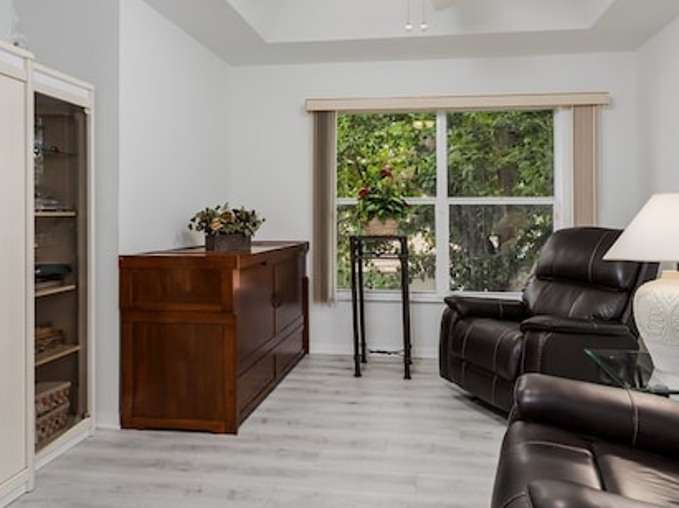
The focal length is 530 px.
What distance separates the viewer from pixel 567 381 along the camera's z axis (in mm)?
1698

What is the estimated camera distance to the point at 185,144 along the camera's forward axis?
3.58 metres

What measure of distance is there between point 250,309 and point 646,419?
2086 millimetres

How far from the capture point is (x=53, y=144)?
2639 mm

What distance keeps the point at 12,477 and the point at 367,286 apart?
2.80 metres

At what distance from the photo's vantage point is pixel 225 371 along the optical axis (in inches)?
110

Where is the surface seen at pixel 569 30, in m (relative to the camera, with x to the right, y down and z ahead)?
(1.53, -1.50, 3.44)

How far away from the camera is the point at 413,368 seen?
3.99 m

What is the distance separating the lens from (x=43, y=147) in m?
2.59

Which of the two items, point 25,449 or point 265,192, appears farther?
point 265,192

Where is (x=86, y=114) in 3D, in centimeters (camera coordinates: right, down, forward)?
(-128, -71, 272)

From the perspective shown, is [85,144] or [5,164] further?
[85,144]

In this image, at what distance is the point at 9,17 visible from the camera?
115 inches

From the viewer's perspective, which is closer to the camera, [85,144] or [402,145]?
[85,144]

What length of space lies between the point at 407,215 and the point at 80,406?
250 cm

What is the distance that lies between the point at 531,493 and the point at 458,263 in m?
3.38

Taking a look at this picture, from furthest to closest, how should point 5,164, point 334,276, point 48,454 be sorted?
1. point 334,276
2. point 48,454
3. point 5,164

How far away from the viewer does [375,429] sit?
9.28ft

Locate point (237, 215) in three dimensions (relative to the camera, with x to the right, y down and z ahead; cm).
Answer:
(-61, -23, 318)

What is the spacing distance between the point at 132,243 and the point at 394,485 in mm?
1865

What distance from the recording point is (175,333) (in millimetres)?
2834

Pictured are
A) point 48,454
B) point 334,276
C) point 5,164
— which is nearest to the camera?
point 5,164

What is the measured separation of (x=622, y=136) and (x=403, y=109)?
167cm
